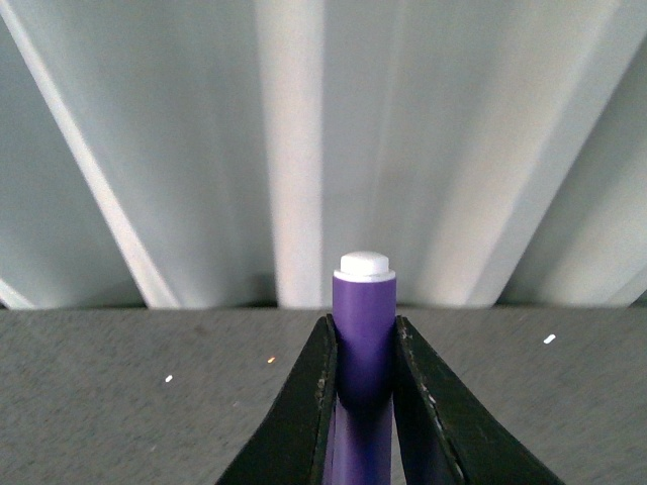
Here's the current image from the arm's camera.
[request] how far away is pixel (225, 77) from the camera in this shot
Tell me briefly.
[reply] The depth is 268 mm.
[request] how far away is pixel (111, 351) from the camera in this shot
Tell me briefly.
[reply] The depth is 394 mm.
[request] how far away is pixel (96, 382) from the camera in this shot
Tell me briefly.
[reply] The depth is 371 mm.
[request] how far away is pixel (383, 459) from the camera in this shot
Tell me briefly.
[reply] The depth is 95 mm.
[request] how far away is pixel (427, 160) from the camera in this shot
Tell me briefly.
[reply] The depth is 337 mm.
